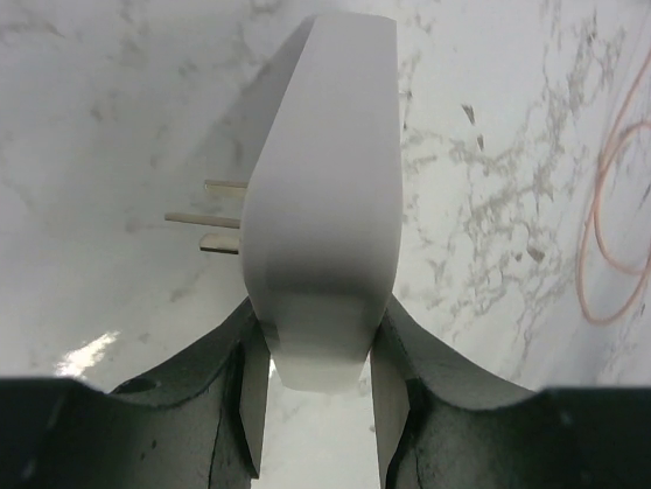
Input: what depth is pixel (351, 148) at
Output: 0.102 metres.
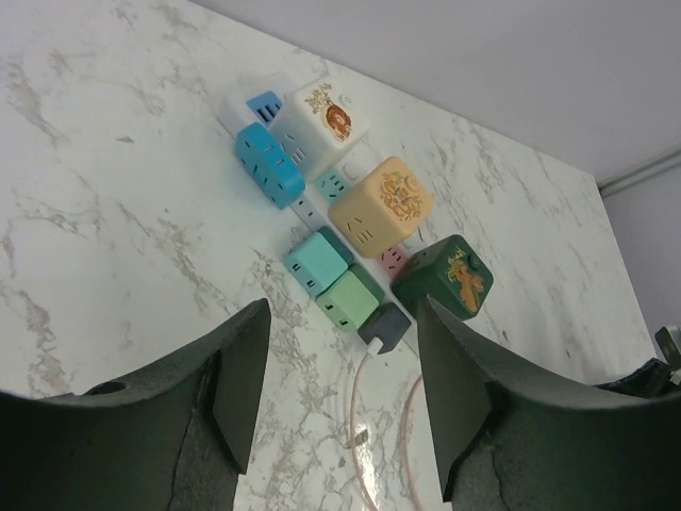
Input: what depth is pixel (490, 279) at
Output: 0.355 metres.
